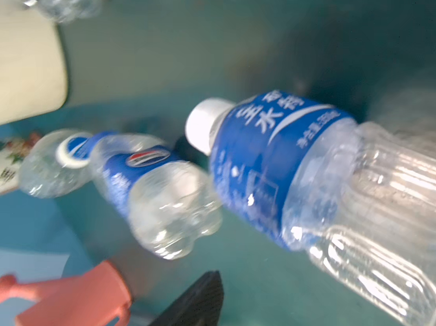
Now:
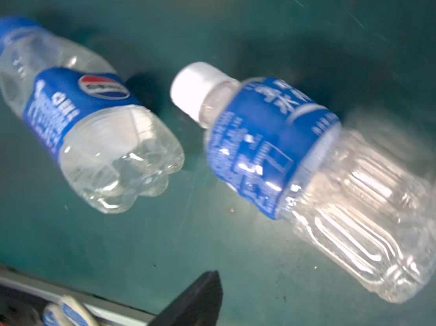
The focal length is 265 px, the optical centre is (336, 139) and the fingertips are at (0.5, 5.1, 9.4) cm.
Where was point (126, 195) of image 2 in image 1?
[182, 239]
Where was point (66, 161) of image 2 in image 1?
[133, 225]
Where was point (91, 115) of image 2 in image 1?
[137, 182]
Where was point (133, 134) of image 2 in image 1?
[169, 186]
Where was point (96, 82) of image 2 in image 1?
[142, 155]
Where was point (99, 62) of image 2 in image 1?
[149, 140]
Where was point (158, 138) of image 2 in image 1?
[191, 182]
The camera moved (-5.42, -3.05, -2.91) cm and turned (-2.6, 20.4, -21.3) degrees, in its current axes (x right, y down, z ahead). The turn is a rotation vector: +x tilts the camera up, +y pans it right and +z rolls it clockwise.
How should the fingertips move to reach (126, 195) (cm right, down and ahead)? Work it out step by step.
In image 1: (182, 239)
Lens distortion: small
Corrected for the turn = (182, 239) rotated by (2.6, -20.4, 21.3) degrees = (-20, 154)
Disparity in x = -20 - 126 = -146 px
Pixels from centre = -20 - 336 = -356 px
Depth = (focal length * move right - pixels from centre * move ahead) / disparity = (265 * (-5.42) - (-356) * (-2.91)) / (-146) = (-1436.3 - 1035.96) / (-146) = -2472.26 / (-146) = 16.9 cm
Right of the camera: about -13.4 cm
Down from the camera: about 3.4 cm
Offset = (right, down, depth) - fingertips = (-13.4, 3.4, 16.9) - (0.5, 5.1, 9.4) = (-13.9, -1.7, 7.5) cm
Between the fingers? no
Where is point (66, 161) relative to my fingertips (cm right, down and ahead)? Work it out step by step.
In image 1: (133, 225)
Lens distortion: small
Corrected for the turn = (133, 225) rotated by (2.6, -20.4, 21.3) degrees = (-110, 110)
Disparity in x = -110 - 66 = -176 px
Pixels from centre = -110 - 336 = -446 px
Depth = (focal length * move right - pixels from centre * move ahead) / disparity = (265 * (-5.42) - (-446) * (-2.91)) / (-176) = (-1436.3 - 1297.86) / (-176) = -2734.16 / (-176) = 15.5 cm
Right of the camera = (x - centre x) * depth / focal length = (66 - 336) * 15.5 / 265 = -15.8 cm
Down from the camera = (y - centre y) * depth / focal length = (161 - 139) * 15.5 / 265 = 1.3 cm
Offset = (right, down, depth) - fingertips = (-15.8, 1.3, 15.5) - (0.5, 5.1, 9.4) = (-16.3, -3.8, 6.1) cm
Between the fingers? no
